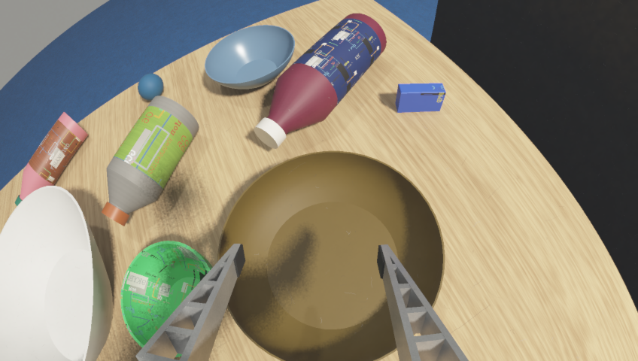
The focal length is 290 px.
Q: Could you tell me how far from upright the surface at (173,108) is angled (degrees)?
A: 52
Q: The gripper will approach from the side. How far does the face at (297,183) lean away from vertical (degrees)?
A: 40
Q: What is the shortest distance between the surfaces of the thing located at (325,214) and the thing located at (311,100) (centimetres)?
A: 3.2
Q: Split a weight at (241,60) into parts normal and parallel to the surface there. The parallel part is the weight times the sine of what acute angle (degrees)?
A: 42
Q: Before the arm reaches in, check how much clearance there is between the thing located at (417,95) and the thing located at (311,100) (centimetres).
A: 4.3
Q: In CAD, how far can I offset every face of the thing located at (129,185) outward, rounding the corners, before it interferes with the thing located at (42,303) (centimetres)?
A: 1.9
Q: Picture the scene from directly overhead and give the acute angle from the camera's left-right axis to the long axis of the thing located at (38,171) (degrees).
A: 61
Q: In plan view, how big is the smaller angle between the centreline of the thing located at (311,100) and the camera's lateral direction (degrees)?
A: 55
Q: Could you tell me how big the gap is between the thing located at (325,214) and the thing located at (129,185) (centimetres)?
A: 10.3
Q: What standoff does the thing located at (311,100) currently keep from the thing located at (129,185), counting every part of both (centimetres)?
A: 7.6
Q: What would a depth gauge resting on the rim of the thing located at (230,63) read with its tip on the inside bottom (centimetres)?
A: 3.8
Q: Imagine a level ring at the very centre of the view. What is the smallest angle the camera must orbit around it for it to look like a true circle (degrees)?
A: 28
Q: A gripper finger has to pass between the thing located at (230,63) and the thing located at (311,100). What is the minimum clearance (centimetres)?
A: 1.4
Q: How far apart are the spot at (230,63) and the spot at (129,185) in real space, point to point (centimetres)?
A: 21.7
